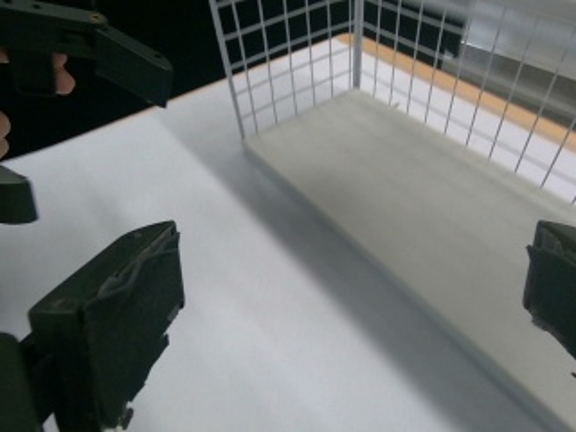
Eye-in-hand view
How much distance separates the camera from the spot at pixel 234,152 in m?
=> 0.413
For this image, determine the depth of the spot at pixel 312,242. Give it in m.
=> 0.320
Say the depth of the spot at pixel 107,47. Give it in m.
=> 0.202
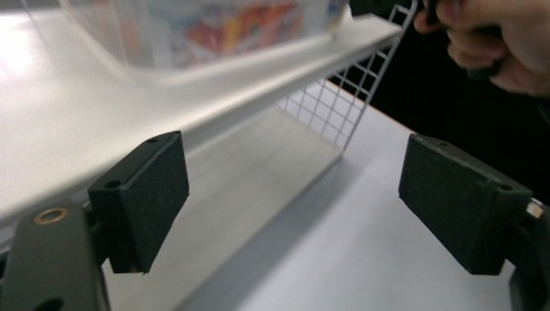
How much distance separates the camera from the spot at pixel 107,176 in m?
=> 0.072
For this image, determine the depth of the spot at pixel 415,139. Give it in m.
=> 0.098
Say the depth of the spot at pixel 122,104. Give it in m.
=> 0.138
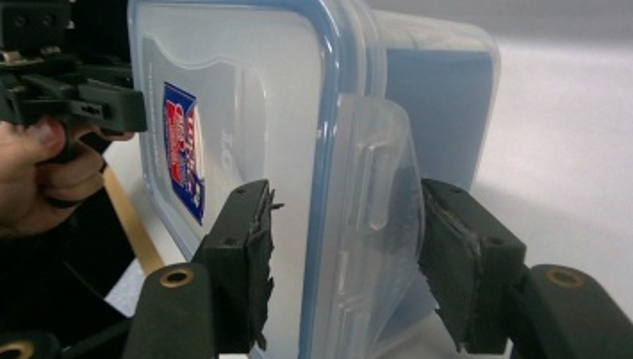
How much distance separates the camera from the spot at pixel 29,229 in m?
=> 0.294
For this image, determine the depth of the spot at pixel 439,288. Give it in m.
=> 0.088
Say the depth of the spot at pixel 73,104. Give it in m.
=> 0.219
